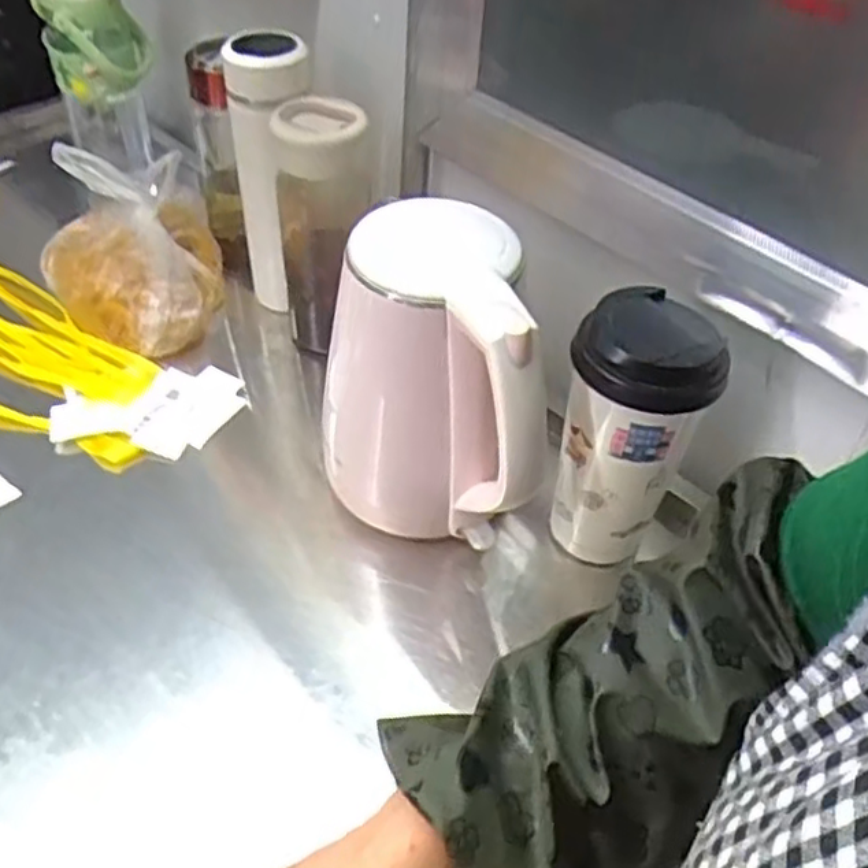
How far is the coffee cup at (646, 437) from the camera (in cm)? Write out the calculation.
Endpoints: (686, 305), (556, 543)
True size ~ 17.6 cm
Size in the image = sqrt((686 - 556)**2 + (543 - 305)**2) = 271 px
Focal length ~ 870 px
Depth = focal length * true size / size in the image = 870 * 17.6 / 271 = 56.5 cm
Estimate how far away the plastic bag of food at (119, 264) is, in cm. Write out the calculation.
Endpoints: (164, 155), (163, 359)
True size ~ 18.3 cm
Size in the image = sqrt((164 - 163)**2 + (359 - 155)**2) = 204 px
Depth = focal length * true size / size in the image = 870 * 18.3 / 204 = 78.0 cm
